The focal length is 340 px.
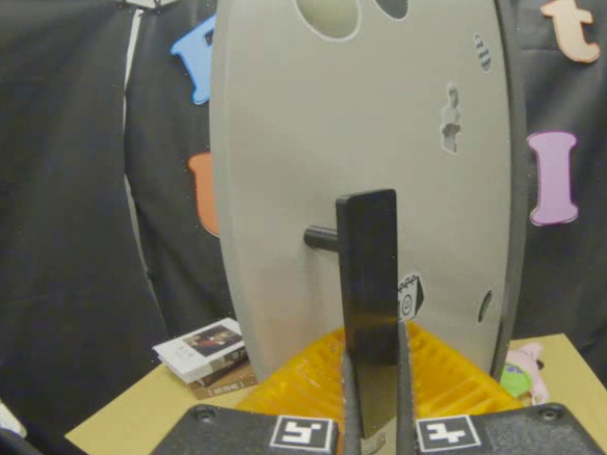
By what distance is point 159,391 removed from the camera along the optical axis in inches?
30.04

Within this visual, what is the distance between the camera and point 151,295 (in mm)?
1169

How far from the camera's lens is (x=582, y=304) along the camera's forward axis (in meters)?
0.75

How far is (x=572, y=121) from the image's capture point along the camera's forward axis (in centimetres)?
66.6

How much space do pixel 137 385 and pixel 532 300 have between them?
1.21m

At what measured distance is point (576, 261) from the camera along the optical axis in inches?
29.15

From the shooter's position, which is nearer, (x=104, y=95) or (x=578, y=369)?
(x=578, y=369)

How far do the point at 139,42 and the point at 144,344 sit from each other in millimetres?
1303

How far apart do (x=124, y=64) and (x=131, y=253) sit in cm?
78.2

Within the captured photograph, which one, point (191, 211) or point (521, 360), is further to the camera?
point (191, 211)

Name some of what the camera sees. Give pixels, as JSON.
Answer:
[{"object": "yellow ribbed tray", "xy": [312, 383]}, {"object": "shoe cabinet door", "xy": [364, 129]}, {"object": "tan desk", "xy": [146, 415]}, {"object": "dark upright handle", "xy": [368, 274]}]

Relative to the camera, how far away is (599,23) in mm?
517

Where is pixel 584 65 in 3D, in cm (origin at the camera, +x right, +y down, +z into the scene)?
(80.0, -53.7, 59.9)

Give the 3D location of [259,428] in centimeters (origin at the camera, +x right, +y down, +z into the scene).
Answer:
(-1.6, 6.3, 7.4)

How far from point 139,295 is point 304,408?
1.22 m

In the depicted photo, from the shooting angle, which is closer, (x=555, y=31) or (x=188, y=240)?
(x=555, y=31)

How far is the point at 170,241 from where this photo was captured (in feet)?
3.66

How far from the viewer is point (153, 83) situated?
101.6cm
